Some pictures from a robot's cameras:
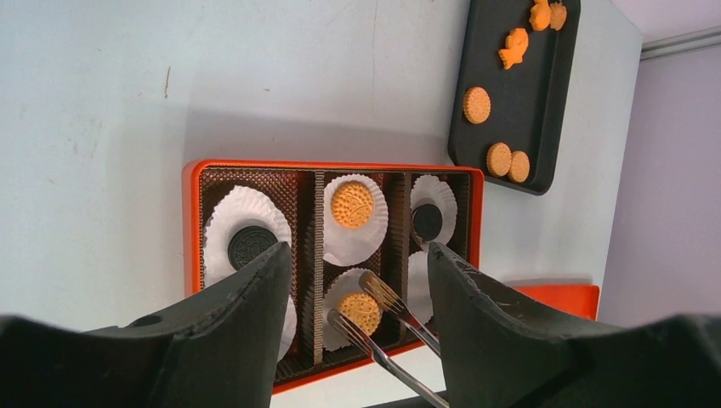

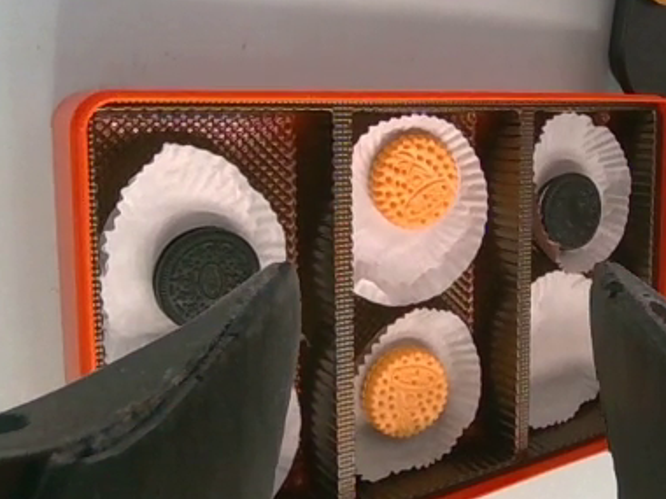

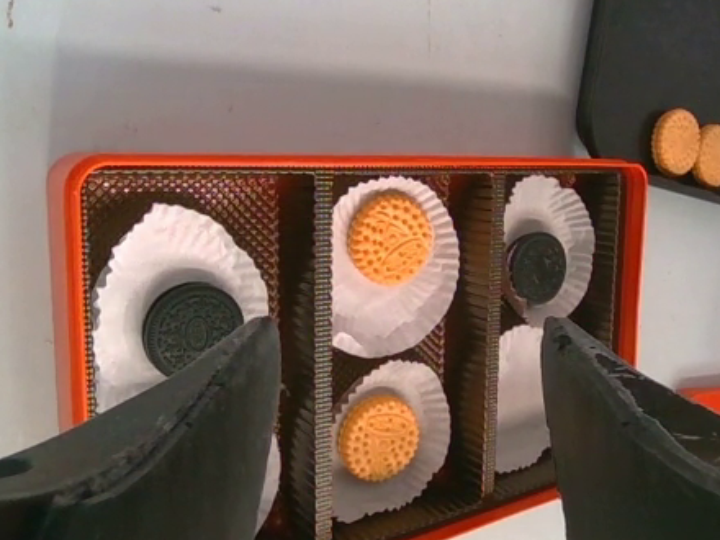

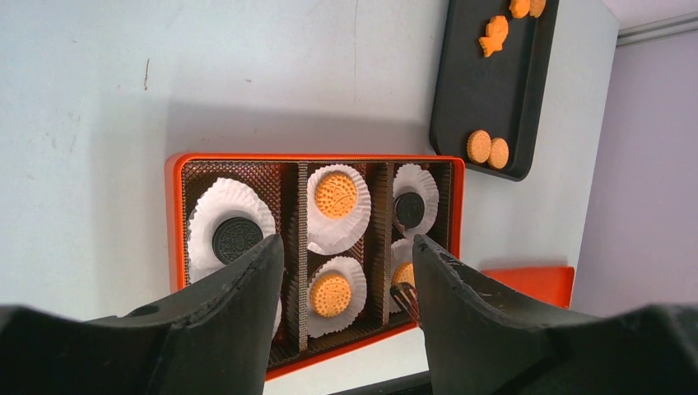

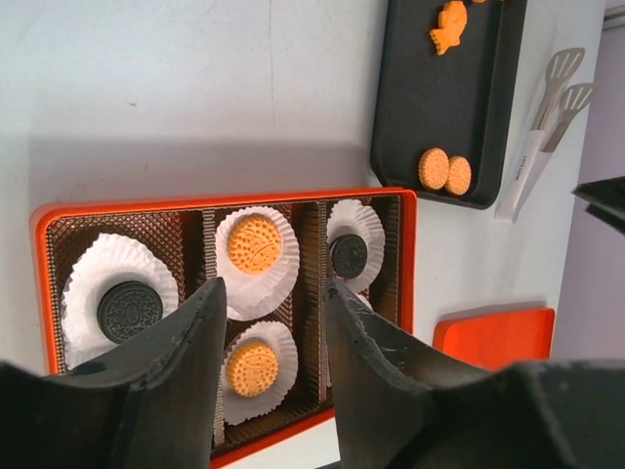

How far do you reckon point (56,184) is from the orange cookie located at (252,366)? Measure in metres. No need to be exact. 0.21
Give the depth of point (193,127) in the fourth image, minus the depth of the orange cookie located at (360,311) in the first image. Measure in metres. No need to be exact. -0.09
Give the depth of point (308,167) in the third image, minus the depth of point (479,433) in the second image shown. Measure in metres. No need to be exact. -0.10
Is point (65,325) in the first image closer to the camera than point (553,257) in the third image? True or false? True
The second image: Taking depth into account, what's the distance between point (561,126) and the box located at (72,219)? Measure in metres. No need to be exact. 0.26
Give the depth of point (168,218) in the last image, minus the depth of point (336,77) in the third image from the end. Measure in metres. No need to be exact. -0.06
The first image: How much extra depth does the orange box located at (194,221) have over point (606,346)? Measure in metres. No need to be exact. 0.23
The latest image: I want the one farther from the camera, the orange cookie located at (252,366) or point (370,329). orange cookie located at (252,366)
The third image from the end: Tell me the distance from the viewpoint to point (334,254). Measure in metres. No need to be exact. 0.37
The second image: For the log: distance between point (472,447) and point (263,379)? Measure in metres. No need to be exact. 0.31
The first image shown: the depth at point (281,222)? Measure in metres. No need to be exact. 0.35
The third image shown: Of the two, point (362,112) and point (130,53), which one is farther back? point (362,112)
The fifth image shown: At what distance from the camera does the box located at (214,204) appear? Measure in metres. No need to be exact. 0.28
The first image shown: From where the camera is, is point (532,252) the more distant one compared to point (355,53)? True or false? True
